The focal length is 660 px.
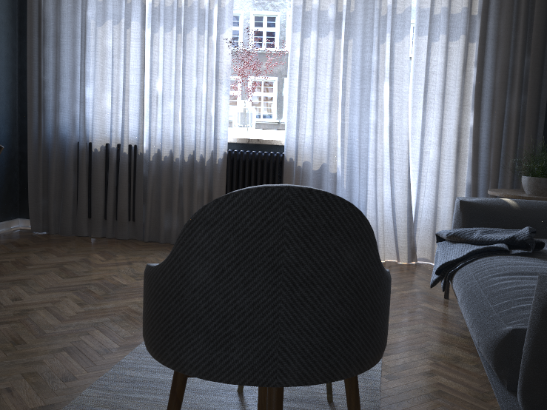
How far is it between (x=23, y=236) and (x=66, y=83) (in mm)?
1228

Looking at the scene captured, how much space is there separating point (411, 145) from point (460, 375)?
2421 millimetres

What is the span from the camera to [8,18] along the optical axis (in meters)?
5.20

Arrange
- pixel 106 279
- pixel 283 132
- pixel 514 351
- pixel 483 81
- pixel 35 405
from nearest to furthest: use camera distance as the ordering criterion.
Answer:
pixel 514 351 → pixel 35 405 → pixel 106 279 → pixel 483 81 → pixel 283 132

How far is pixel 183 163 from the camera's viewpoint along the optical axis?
4968 mm

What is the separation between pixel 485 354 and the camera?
1.96 meters

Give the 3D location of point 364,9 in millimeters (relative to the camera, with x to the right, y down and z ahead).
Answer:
(646, -1384, 4638)

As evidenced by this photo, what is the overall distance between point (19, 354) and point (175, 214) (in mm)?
2496

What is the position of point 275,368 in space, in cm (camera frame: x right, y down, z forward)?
(1, 36, 145)

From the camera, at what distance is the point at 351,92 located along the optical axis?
4695 millimetres

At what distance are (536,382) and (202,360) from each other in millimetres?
818

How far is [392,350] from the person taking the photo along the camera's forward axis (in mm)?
2811

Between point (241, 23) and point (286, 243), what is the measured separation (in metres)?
4.12

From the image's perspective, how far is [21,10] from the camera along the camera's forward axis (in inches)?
209

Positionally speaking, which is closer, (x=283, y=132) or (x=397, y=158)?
(x=397, y=158)

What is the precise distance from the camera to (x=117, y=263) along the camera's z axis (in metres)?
4.30

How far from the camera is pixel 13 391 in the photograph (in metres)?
2.25

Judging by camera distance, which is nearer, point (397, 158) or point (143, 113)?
point (397, 158)

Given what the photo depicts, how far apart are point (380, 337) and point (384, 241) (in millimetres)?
3210

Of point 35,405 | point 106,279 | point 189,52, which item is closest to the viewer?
point 35,405

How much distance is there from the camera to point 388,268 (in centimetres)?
452

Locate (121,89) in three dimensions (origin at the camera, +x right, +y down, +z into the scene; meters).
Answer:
(-1.17, -0.89, 5.09)
